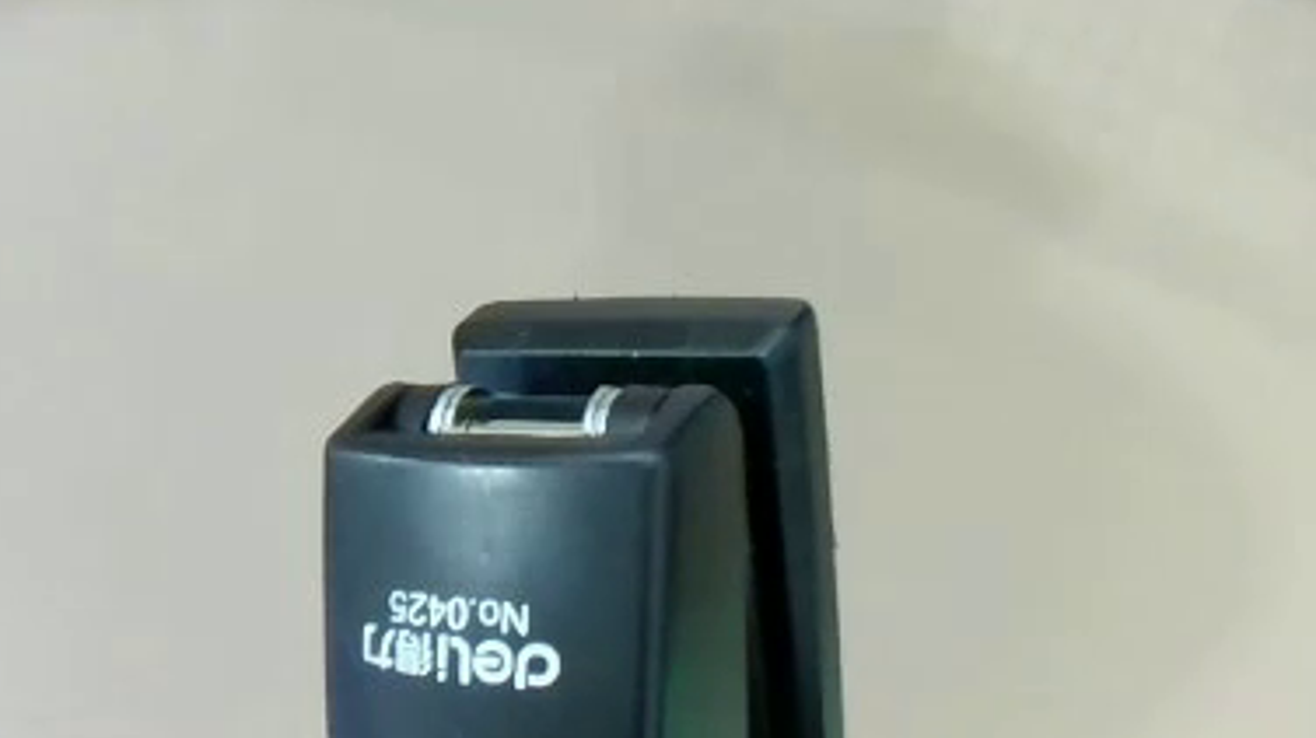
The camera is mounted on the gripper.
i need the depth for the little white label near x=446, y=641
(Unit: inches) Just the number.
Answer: 3.5
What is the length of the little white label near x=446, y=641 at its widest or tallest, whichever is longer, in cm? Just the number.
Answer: 1.4
